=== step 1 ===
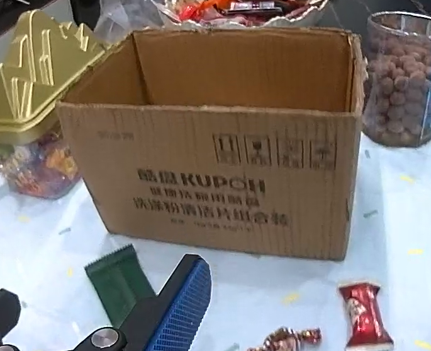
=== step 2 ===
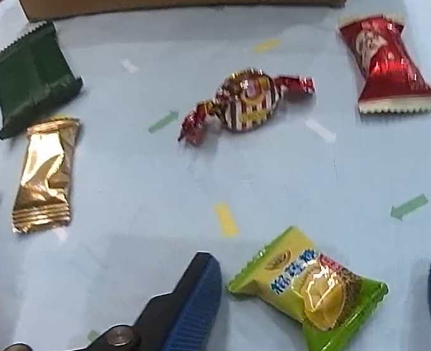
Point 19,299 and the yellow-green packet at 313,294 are twelve centimetres apart.
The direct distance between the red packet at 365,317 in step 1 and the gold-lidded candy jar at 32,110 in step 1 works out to thirty-eight centimetres.
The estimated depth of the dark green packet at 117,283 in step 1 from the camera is thirty-three centimetres.
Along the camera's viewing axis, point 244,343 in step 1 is twenty-eight centimetres out.
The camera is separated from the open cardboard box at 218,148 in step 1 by twenty-six centimetres.
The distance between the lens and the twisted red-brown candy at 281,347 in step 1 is twenty-five centimetres.
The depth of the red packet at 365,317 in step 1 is twenty-five centimetres.
